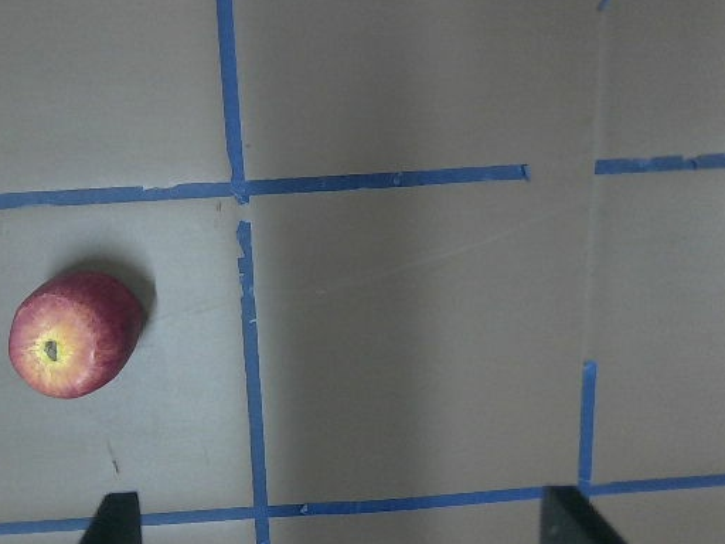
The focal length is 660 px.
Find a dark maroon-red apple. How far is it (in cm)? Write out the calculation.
Location: (75, 327)
Endpoints: (26, 382), (123, 284)
Span in the image = sqrt((123 - 26)^2 + (382 - 284)^2) = 138 px
Real span ≈ 8.3 cm
Distance from the camera = focal length * real span / span in the image = 660 * 8.3 / 138 = 39.7 cm
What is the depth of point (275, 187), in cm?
43.3
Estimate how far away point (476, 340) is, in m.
0.461
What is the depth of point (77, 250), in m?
0.439
